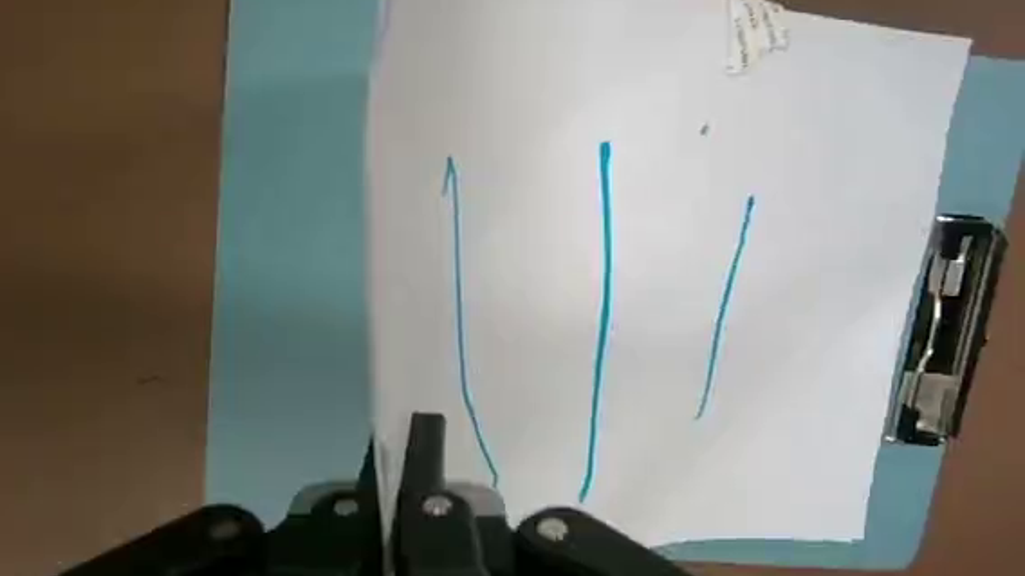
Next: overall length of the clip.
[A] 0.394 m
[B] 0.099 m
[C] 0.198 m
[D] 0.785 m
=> [B] 0.099 m
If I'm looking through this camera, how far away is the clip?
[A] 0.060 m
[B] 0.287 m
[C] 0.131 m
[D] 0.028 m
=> [B] 0.287 m
